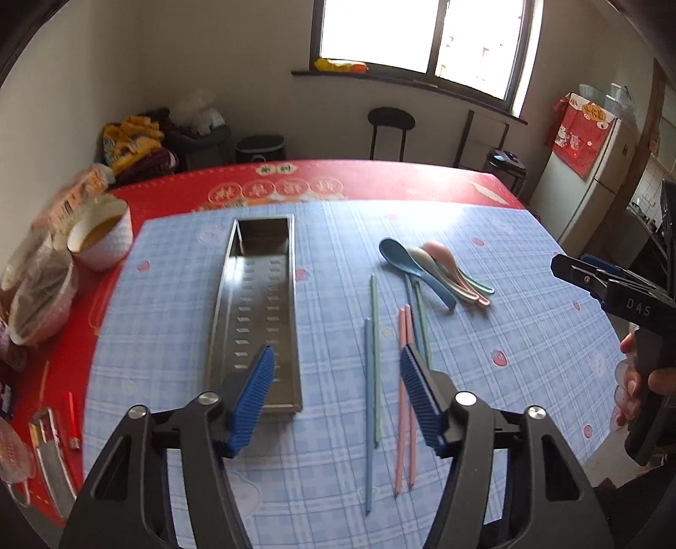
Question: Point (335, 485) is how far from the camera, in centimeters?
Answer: Approximately 18.9 centimeters.

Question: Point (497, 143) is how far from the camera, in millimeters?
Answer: I'd estimate 1348 millimeters.

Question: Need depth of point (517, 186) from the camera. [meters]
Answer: Around 1.148 meters.

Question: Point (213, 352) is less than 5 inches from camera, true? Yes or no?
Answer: No

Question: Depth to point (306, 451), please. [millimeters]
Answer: About 210 millimeters.

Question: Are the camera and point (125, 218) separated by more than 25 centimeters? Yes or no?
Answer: Yes

